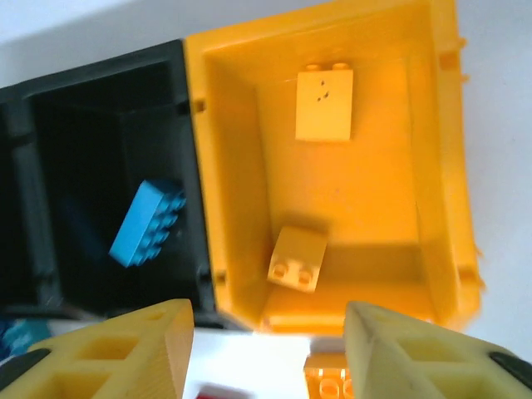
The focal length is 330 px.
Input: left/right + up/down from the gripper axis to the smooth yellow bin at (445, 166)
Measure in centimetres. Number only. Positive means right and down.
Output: [+7.3, -2.4]
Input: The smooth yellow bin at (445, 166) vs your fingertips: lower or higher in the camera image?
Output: higher
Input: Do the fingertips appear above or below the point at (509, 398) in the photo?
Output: above
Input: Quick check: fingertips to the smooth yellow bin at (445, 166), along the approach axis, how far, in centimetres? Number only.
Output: 5.9
